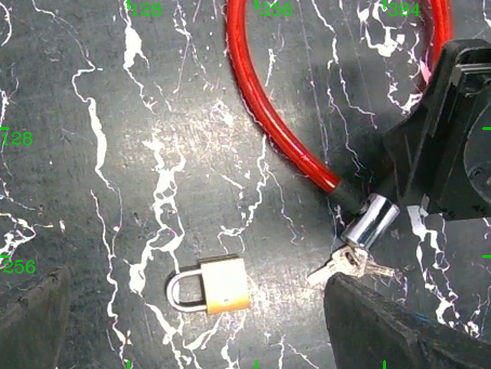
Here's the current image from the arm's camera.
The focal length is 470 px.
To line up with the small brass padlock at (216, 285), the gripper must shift right.
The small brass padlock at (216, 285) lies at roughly 0.330 metres from the camera.
